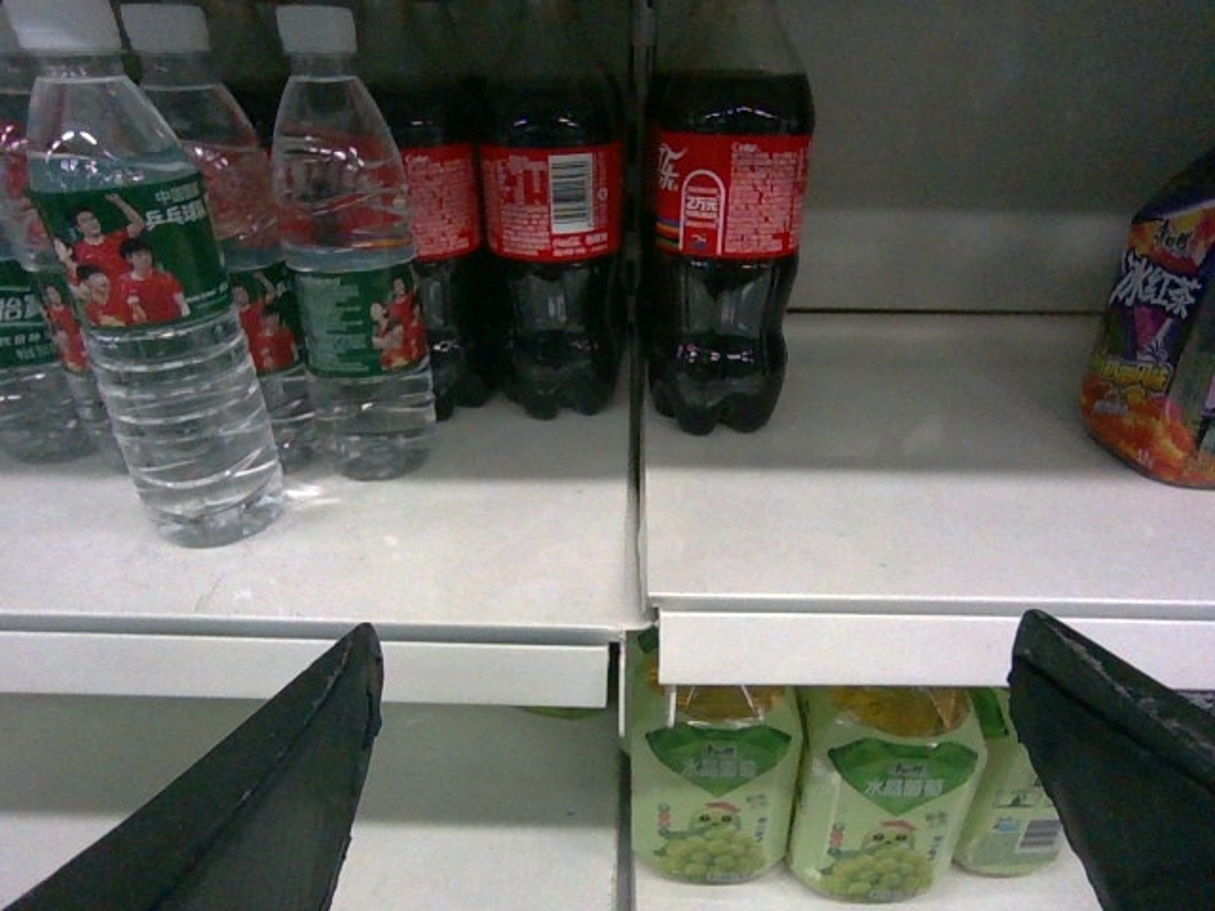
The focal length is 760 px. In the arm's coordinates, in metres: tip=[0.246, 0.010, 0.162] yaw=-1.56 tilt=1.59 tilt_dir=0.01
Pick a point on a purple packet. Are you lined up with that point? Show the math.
Purple packet: pixel (1158, 323)
Where the gripper would land if lowered vertically: below the picture
Offset right in the picture ≈ 0.255 m
Offset up in the picture ≈ 0.291 m
Picture right, in the arm's axes = (cos(yaw), sin(yaw)) = (cos(-1.56), sin(-1.56)) = (0.011, -1.000)
Picture up, in the arm's axes = (-sin(yaw), cos(yaw)) = (1.000, 0.011)
Move = offset right × picture right + offset up × picture up = 0.255 × (0.011, -1.000) + 0.291 × (1.000, 0.011) = (0.294, -0.252) m
New position = tip + move = (0.246, 0.010) + (0.294, -0.252) = (0.540, -0.242) m
Length of the move = √(0.294² + (-0.252)²) = 0.387 m
Lined up (within 0.02 m)? 0.387 ≥ 0.02, so no
